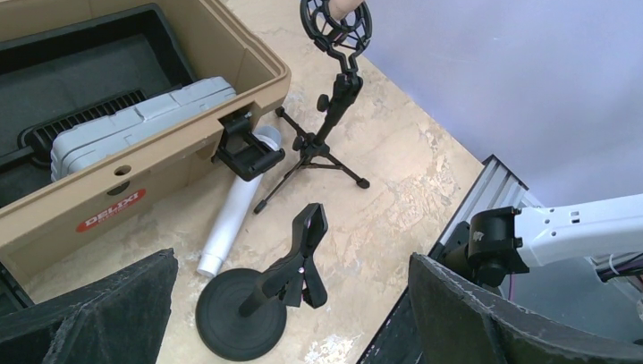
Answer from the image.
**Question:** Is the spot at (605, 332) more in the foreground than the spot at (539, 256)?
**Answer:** no

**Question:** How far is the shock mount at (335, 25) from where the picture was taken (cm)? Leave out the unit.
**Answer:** 43.9

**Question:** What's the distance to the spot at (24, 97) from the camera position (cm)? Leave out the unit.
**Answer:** 42.0

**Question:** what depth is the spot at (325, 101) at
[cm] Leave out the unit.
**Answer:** 48.0

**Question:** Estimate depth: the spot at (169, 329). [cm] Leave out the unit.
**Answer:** 42.3

